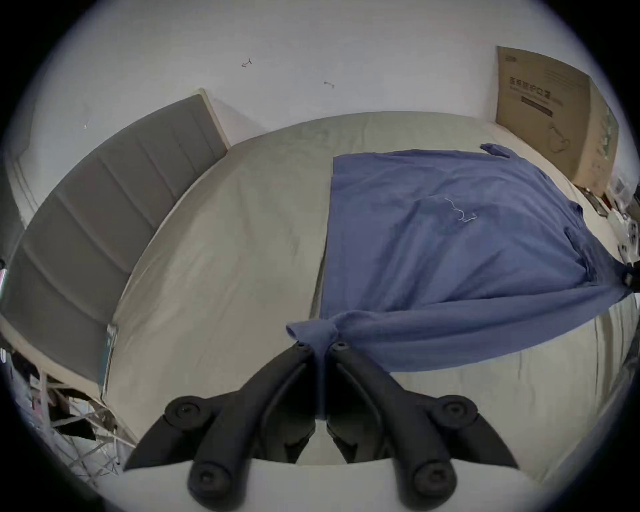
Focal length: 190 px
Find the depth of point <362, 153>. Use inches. 15.0
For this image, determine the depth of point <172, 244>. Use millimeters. 350
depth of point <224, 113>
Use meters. 0.701
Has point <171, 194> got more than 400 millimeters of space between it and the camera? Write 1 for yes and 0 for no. 1
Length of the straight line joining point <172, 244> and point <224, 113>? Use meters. 0.798
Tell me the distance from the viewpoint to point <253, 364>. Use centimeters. 16.6
